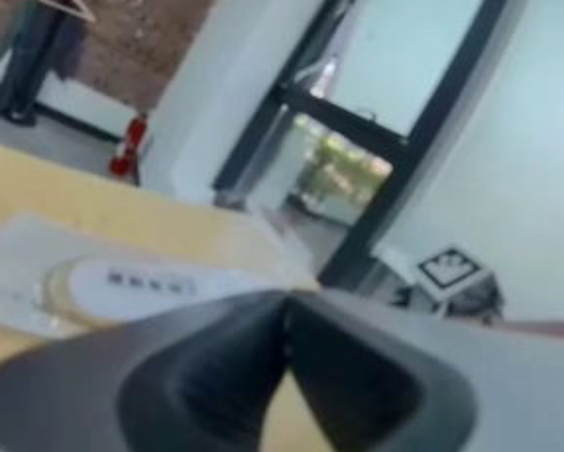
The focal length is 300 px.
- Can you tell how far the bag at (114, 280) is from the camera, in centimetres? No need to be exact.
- Roughly 27 centimetres from the viewpoint.
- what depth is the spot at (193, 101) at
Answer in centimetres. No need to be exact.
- Roughly 152 centimetres.
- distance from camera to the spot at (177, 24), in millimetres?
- Maybe 1890 millimetres.
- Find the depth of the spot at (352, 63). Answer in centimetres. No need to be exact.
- Close to 128 centimetres.
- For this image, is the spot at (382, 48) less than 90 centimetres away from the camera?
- no
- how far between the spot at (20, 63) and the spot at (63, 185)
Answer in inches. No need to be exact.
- ~77 inches
